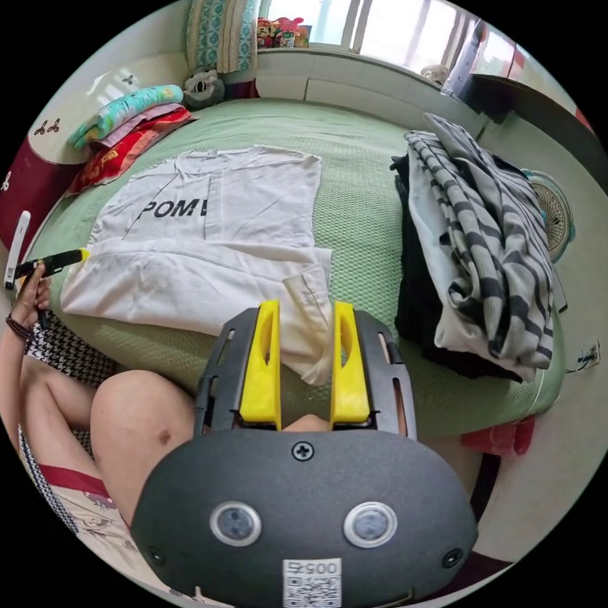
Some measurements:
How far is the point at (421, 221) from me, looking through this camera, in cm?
Approximately 15.9 centimetres.
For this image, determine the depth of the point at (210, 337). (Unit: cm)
Approximately 19.9 centimetres.
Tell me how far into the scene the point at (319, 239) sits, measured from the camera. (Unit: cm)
Approximately 26.9 centimetres.
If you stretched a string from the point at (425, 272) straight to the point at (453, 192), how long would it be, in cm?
Approximately 8.3 centimetres.
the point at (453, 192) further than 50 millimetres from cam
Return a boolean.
True
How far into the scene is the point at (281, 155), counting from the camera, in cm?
Approximately 36.5 centimetres.
